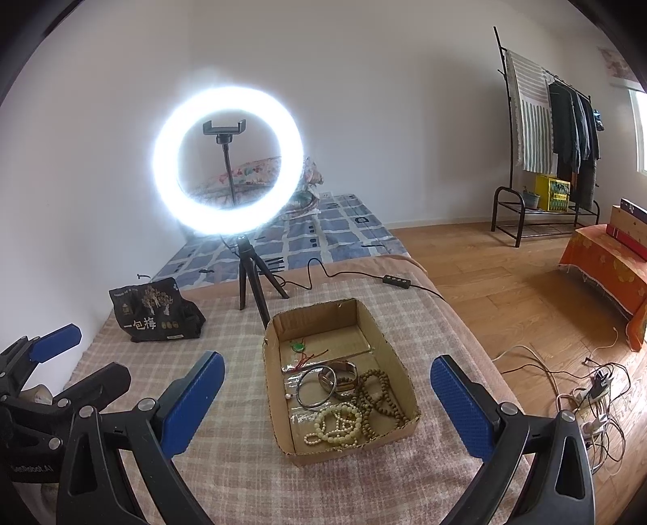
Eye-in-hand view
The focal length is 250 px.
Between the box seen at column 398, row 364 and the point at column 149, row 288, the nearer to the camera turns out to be the box seen at column 398, row 364.
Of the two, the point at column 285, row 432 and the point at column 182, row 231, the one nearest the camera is the point at column 285, row 432.
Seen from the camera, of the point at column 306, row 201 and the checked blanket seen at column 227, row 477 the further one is the point at column 306, row 201.
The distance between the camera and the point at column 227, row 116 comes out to 32.3cm.
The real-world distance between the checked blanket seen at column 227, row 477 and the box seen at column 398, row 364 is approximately 28.4cm.
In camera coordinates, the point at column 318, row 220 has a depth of 117.5cm.
